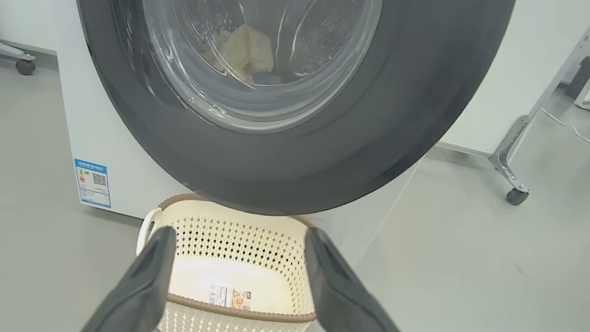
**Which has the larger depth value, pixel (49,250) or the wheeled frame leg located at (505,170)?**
The wheeled frame leg located at (505,170).

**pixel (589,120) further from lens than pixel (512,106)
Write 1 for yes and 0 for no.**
1

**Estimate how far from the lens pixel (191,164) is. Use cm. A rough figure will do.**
43 cm.

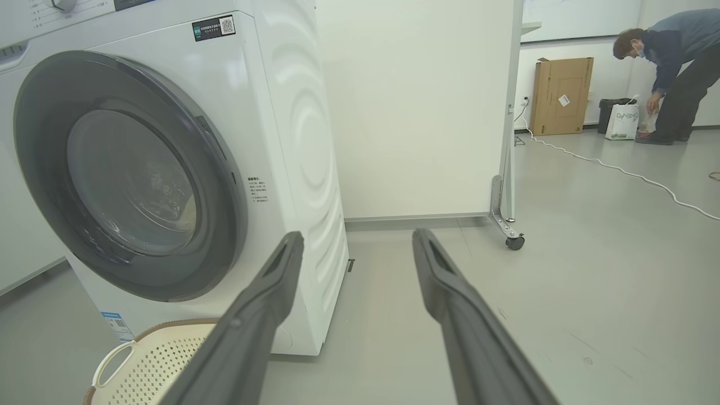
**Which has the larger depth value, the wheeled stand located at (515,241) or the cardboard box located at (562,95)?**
The cardboard box.

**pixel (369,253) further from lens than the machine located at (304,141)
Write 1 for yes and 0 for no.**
1

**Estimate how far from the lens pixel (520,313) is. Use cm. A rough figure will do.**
72 cm.

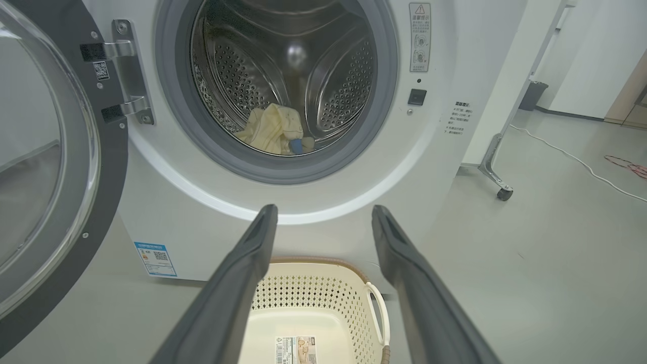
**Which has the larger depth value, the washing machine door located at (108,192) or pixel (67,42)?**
The washing machine door located at (108,192).

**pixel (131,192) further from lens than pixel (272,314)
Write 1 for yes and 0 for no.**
0

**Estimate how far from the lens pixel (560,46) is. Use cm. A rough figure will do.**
259 cm.

